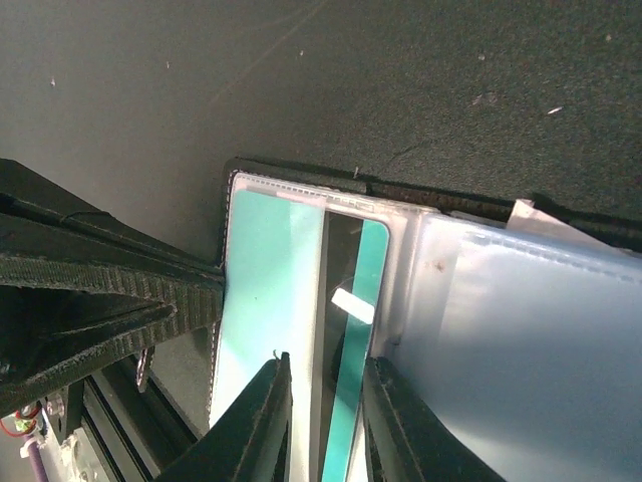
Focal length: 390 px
(1) From the camera, how far is the surface at (490,247)? No need to be exact.
Solution: 7 cm
(2) Of the two, the surface at (402,381) and the surface at (65,326), which one is farther back?
Solution: The surface at (65,326)
(3) What's the depth to the surface at (560,329)? No need to be exact.
Solution: 6 cm
(4) Range to the surface at (307,164)? No need to be exact.
Solution: 11 cm
(5) Depth to the surface at (603,89), please. No need to be exact.
Solution: 6 cm
(6) If I'm looking through this camera, how far away is the surface at (436,259)? No need to be exact.
Solution: 8 cm
